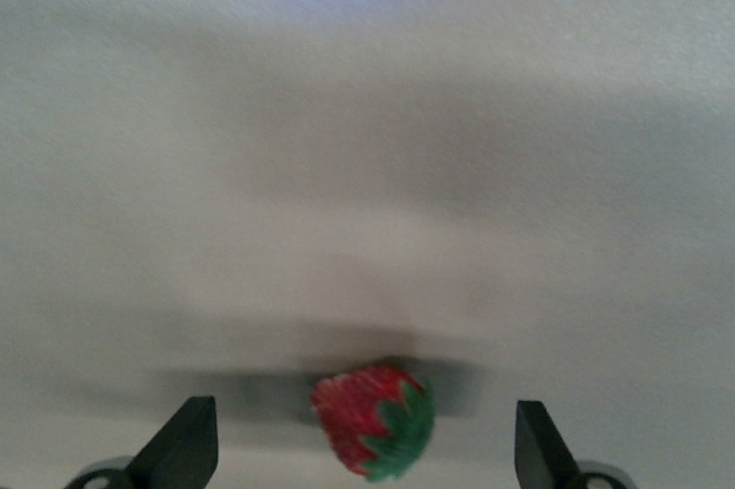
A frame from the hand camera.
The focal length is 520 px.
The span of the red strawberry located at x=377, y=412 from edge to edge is 3 centimeters.
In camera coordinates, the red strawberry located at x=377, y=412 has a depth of 14 centimeters.
